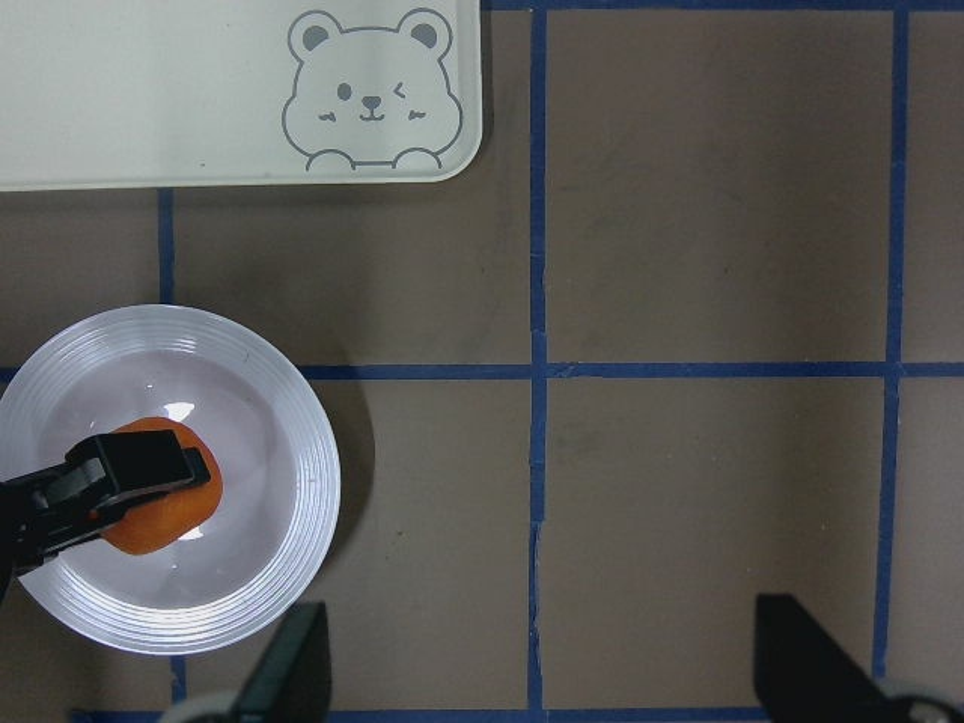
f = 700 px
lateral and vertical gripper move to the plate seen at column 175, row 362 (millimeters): 210 left and 25 up
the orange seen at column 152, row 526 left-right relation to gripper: left
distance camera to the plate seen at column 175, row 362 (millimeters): 446
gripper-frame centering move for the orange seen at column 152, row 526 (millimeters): 192 left and 55 down
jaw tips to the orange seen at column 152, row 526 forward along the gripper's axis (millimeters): 212
